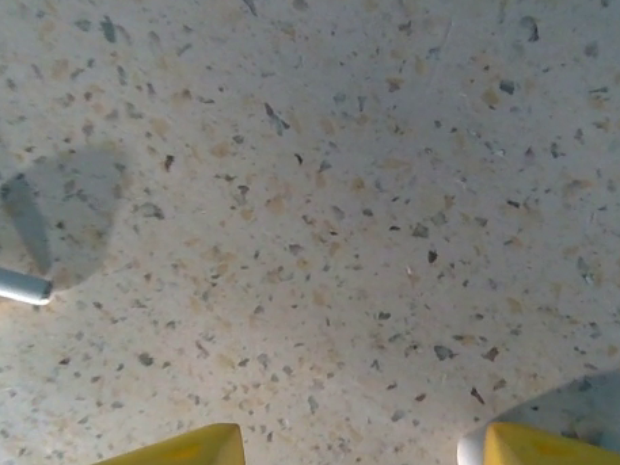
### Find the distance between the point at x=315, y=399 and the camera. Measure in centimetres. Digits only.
12.0

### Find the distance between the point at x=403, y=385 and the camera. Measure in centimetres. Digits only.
11.4

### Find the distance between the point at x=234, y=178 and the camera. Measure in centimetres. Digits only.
11.5

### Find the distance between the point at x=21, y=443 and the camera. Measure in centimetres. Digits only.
14.7

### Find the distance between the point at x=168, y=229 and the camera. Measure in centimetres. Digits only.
12.2

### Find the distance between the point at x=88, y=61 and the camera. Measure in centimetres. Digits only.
11.9

